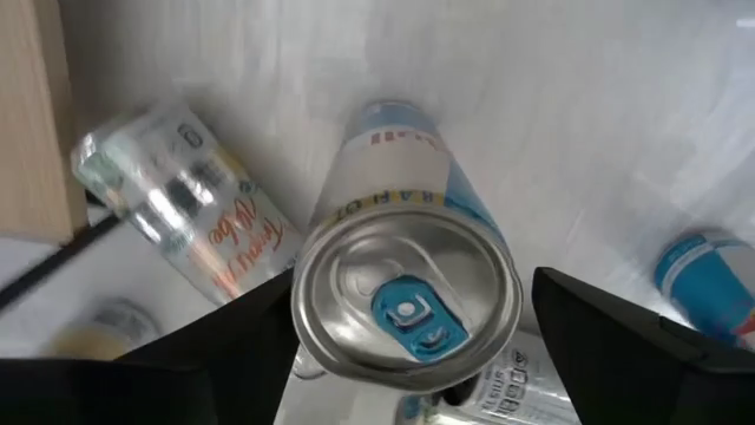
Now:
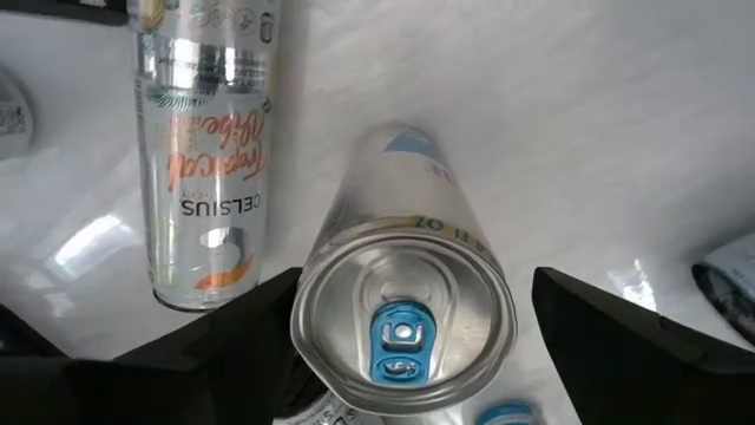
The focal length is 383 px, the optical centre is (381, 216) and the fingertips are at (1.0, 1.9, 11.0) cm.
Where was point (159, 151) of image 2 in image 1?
[204, 279]
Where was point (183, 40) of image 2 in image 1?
[152, 192]
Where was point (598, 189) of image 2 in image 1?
out of view
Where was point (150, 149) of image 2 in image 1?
[197, 282]
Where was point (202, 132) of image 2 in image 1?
[215, 245]
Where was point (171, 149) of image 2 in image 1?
[209, 271]
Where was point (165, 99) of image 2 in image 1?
[176, 244]
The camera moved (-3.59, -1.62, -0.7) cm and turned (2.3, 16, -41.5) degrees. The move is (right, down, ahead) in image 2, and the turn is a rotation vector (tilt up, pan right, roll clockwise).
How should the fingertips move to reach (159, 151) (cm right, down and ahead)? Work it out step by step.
Match in image 1: (204, 279)
Lens distortion: small
Corrected for the turn = (204, 279) rotated by (-2.3, -16, 41.5) degrees = (57, 105)
Disparity in x = 57 - 159 = -102 px
Pixels from centre = 57 - 381 = -324 px
Depth = (focal length * move right - pixels from centre * move ahead) / disparity = (383 * (-3.59) - (-324) * (-0.7)) / (-102) = (-1374.97 - 226.8) / (-102) = -1601.77 / (-102) = 15.7 cm
Right of the camera = (x - centre x) * depth / focal length = (159 - 381) * 15.7 / 383 = -9.1 cm
Down from the camera = (y - centre y) * depth / focal length = (151 - 216) * 15.7 / 383 = -2.7 cm
Offset = (right, down, depth) - fingertips = (-9.1, -2.7, 15.7) - (1.0, 1.9, 11.0) = (-10.1, -4.6, 4.7) cm
Between the fingers? no
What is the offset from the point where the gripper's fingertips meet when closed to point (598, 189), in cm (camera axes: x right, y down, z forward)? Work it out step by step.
Match in image 1: out of view, so can't triangulate
Depth by eye: about 20.9 cm
Right of the camera: about 12.0 cm
Down from the camera: about -1.5 cm
Offset = (right, down, depth) - fingertips = (12.0, -1.5, 20.9) - (1.0, 1.9, 11.0) = (11.0, -3.4, 9.9) cm
Between the fingers? no
